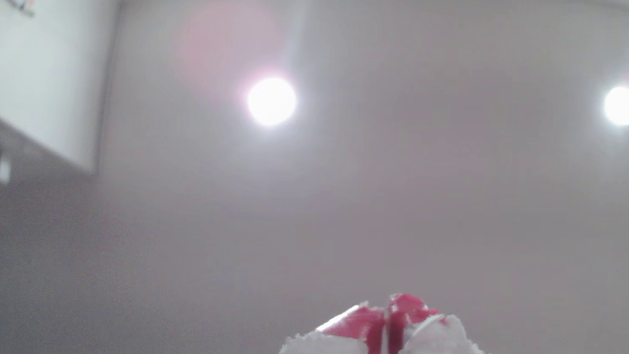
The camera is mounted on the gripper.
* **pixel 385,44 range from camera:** 81 centimeters.
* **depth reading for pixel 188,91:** 83 centimeters.
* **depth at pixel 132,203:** 82 centimeters.
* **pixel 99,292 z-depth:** 81 centimeters.
